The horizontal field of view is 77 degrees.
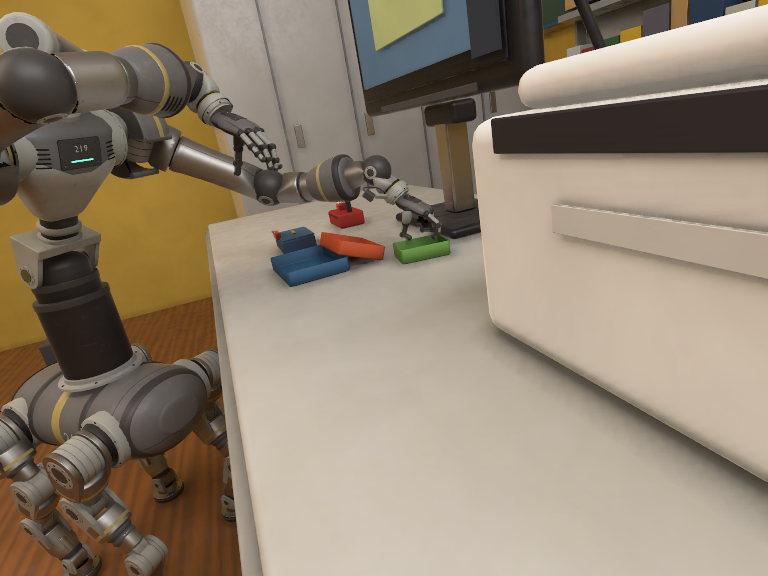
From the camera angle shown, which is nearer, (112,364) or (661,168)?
(661,168)

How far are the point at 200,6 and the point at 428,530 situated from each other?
2.565 metres

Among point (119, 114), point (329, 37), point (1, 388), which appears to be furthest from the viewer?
point (1, 388)

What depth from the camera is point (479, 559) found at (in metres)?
0.359

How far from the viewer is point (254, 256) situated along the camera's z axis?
4.796 feet

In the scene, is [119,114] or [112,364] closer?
[119,114]

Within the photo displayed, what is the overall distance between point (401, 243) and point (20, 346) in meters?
3.464

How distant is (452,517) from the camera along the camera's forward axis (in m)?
0.400

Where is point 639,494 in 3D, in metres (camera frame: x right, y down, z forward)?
(0.208, 0.168, 0.390)

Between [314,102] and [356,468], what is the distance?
239.1 cm

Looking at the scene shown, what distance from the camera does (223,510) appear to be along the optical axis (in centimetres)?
147.9

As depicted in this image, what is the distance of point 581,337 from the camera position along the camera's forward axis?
1.693ft

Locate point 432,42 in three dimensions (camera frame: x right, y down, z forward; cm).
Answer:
(11.6, -58.9, 115.0)

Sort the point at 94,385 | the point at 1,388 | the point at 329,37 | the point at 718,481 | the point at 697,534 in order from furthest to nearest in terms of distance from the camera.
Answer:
the point at 1,388 > the point at 329,37 > the point at 94,385 > the point at 718,481 > the point at 697,534

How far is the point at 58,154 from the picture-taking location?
0.932m

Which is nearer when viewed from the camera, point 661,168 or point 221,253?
point 661,168

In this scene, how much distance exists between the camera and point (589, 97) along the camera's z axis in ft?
1.629

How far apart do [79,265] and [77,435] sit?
0.385 metres

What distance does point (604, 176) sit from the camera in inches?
16.84

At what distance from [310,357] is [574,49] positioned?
2265 mm

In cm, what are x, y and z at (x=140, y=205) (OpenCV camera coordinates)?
(-174.6, -59.2, 344.0)

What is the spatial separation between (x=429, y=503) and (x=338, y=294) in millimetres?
614

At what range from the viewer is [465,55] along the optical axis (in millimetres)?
1043
